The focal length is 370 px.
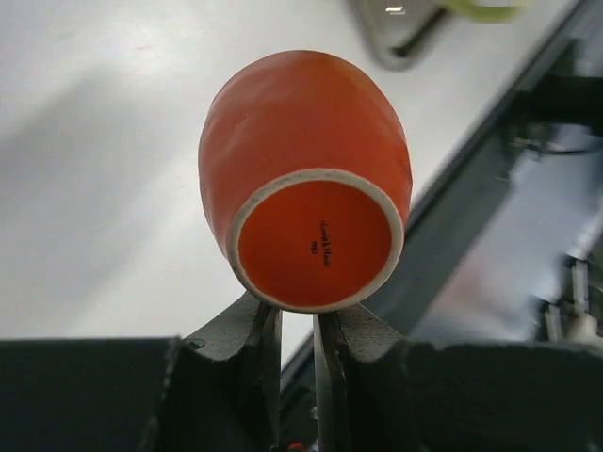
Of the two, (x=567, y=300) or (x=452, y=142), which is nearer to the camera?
(x=452, y=142)

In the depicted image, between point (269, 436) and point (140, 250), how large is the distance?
0.641ft

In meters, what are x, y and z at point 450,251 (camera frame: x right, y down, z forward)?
(0.199, 0.027, 0.500)

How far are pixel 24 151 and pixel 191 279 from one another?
131 millimetres

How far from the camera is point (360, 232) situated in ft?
0.263

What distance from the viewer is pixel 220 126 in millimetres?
94

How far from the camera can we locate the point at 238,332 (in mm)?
81

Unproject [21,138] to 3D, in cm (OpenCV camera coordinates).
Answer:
(-14.9, -4.9, 19.3)

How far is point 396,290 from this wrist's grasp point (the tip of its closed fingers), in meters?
0.323

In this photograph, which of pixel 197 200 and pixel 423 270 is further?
pixel 423 270

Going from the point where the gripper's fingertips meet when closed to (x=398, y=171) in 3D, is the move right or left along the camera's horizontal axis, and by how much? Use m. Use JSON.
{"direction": "right", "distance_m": 0.024}

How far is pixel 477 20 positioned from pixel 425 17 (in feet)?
0.239

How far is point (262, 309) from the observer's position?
9.6 centimetres

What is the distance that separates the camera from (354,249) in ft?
0.270

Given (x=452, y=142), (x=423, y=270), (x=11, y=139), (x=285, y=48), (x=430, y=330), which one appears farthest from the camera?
(x=430, y=330)

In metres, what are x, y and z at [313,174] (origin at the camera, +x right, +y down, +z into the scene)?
(0.002, -0.011, 0.072)

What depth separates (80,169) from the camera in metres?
0.213

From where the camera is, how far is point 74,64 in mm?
197

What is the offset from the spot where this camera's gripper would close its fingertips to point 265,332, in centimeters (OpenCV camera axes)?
(-0.7, 0.6, -6.6)

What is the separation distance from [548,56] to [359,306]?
22.76 inches

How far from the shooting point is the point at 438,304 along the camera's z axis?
0.523m

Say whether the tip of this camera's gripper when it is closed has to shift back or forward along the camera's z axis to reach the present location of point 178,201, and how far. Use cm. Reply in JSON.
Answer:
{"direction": "forward", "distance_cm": 10.4}

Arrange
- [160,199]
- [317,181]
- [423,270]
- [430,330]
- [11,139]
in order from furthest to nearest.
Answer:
1. [430,330]
2. [423,270]
3. [160,199]
4. [11,139]
5. [317,181]

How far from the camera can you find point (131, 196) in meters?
0.234

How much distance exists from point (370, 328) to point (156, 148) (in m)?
0.201

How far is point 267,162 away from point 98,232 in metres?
0.196

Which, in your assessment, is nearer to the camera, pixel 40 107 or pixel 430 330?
pixel 40 107
